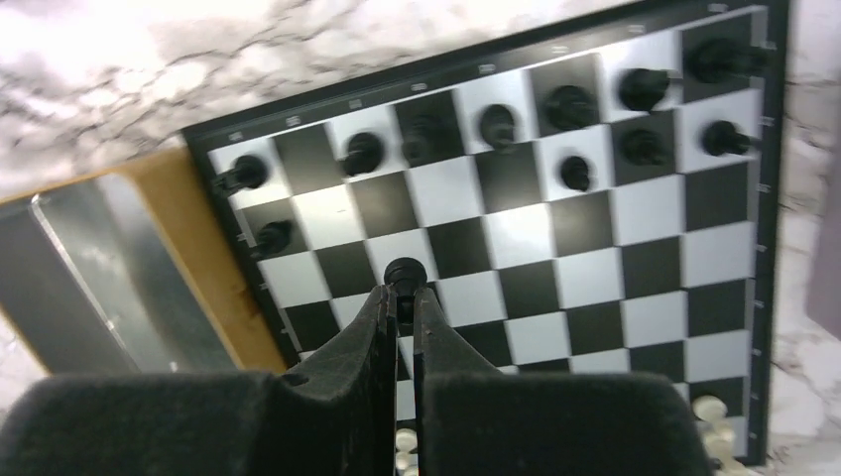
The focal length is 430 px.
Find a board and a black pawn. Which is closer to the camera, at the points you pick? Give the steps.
Board: at (582, 220), depth: about 21.5 cm
Black pawn: at (722, 139), depth: about 18.8 cm
Comparison: 18.8 < 21.5
Answer: black pawn
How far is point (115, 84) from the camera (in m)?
0.23
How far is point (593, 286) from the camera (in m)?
0.23
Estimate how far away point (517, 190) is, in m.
0.21
